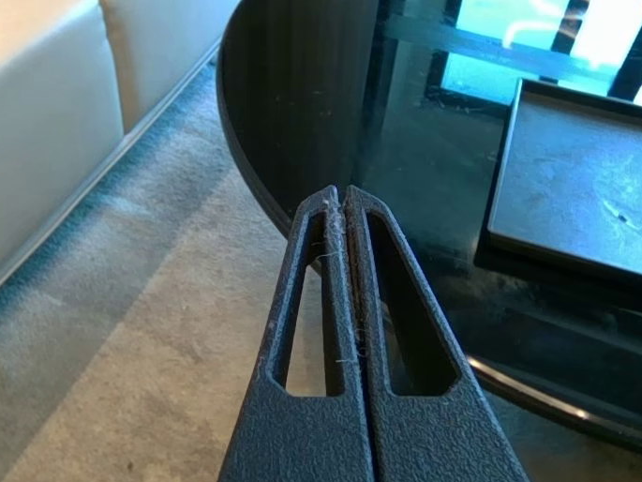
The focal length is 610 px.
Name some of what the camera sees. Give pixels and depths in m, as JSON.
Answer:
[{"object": "shiny black tabletop", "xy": [533, 7], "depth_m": 0.810}]

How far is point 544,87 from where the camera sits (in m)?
0.654

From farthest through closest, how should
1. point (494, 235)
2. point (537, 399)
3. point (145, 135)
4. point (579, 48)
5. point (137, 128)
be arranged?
point (145, 135), point (137, 128), point (579, 48), point (494, 235), point (537, 399)

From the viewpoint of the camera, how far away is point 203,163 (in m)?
1.210

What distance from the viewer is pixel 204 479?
78.2 cm

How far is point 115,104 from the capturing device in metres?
0.993

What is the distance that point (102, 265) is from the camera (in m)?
1.030

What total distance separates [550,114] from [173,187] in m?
0.742

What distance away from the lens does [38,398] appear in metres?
0.848

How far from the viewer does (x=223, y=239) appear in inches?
42.57

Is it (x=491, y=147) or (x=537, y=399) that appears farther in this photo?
(x=491, y=147)

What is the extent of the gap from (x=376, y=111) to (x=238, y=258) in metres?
0.498

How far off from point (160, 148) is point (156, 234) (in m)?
0.239

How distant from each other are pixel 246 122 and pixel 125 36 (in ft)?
1.507

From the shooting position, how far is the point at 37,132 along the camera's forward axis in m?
0.800

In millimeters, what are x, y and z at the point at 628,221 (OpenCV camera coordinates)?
(263, -16, 537)

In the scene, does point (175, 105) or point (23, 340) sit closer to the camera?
point (23, 340)

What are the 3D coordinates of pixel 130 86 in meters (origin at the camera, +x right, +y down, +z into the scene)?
(-0.322, -0.259, 1.009)
